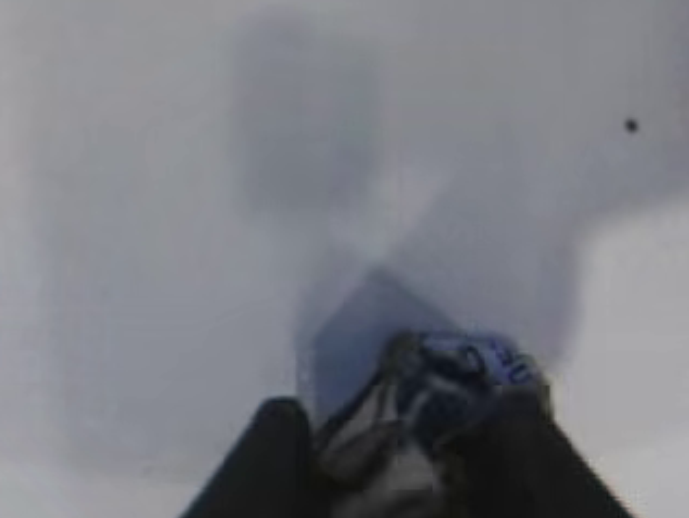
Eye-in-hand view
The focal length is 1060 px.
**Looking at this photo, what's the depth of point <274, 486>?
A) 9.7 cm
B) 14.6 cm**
A

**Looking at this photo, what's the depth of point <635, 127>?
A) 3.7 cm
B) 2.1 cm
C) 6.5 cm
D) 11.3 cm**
D

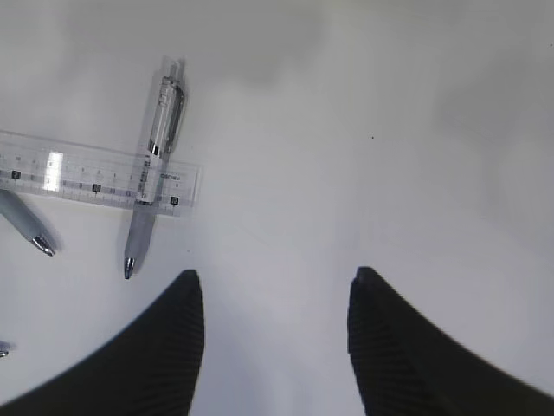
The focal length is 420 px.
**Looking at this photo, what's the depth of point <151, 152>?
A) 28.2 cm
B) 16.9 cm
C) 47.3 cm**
A

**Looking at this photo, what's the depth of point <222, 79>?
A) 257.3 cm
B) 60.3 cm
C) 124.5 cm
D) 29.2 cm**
D

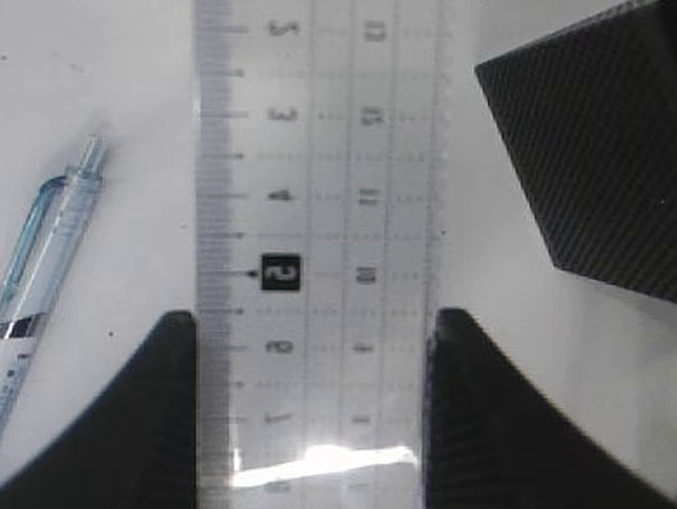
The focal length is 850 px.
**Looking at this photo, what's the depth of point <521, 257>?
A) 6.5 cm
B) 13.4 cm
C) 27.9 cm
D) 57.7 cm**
C

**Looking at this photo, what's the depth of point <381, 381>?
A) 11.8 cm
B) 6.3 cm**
A

